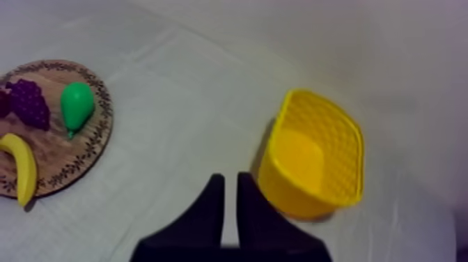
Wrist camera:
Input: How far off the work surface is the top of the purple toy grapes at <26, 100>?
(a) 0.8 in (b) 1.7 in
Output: (b)
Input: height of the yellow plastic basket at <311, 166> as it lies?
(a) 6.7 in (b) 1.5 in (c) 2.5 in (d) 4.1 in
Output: (d)
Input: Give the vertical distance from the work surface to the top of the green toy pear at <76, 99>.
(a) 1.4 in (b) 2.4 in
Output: (b)
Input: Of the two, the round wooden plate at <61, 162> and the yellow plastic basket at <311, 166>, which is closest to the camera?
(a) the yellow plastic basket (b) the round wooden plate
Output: (b)
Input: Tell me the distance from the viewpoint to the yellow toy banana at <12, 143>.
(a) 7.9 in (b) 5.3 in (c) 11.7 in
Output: (c)
